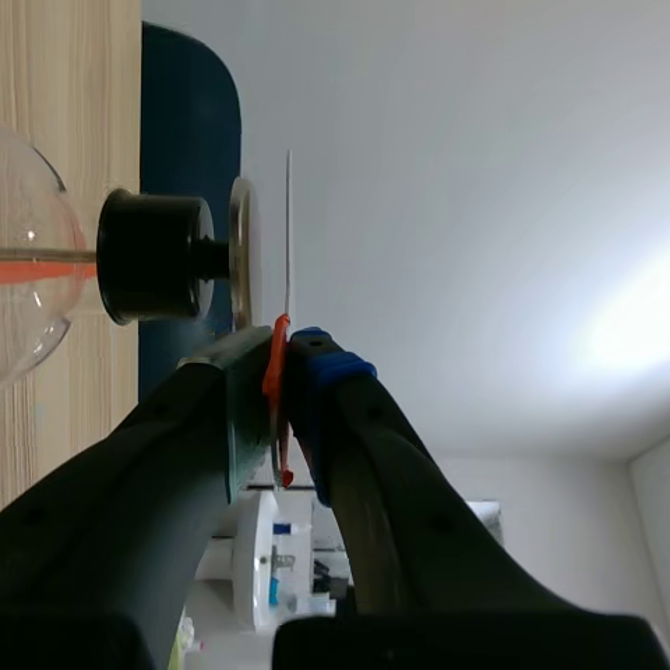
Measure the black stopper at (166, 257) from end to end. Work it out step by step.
Actual size ~ 3.7 cm
Edges: (97, 257), (228, 257)
Size in pixels = 228 - 97 = 131 px
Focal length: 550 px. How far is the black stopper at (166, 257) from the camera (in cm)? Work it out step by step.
Distance from the camera = focal length * actual size / size in pixels = 550 * 3.7 / 131 = 15.5 cm
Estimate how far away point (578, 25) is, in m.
0.860
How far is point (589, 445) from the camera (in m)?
2.333
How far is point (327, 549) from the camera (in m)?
2.516
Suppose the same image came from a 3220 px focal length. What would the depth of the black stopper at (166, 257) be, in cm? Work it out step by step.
Distance from the camera = focal length * actual size / size in pixels = 3220 * 3.7 / 131 = 90.9 cm
